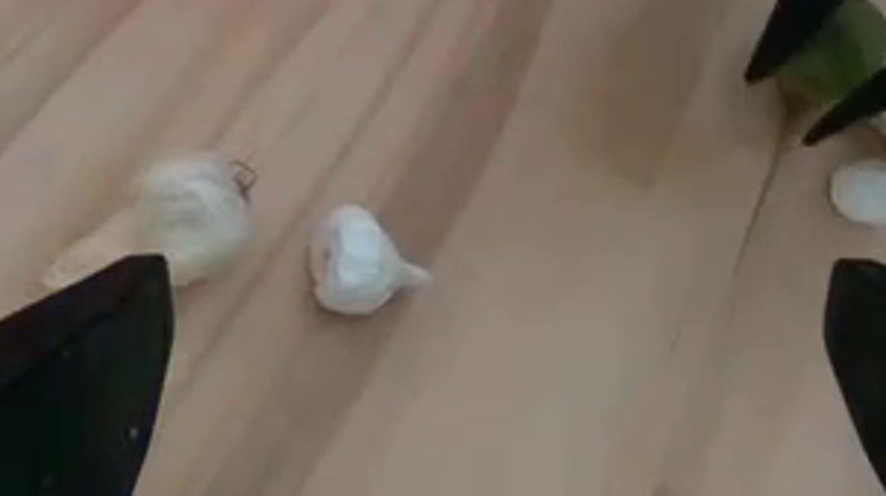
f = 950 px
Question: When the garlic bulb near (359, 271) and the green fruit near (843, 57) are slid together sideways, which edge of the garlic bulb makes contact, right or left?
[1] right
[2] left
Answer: [1] right

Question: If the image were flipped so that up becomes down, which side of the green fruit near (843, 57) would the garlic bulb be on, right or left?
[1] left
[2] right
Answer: [1] left

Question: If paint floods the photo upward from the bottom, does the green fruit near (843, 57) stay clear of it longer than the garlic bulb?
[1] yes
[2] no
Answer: [1] yes

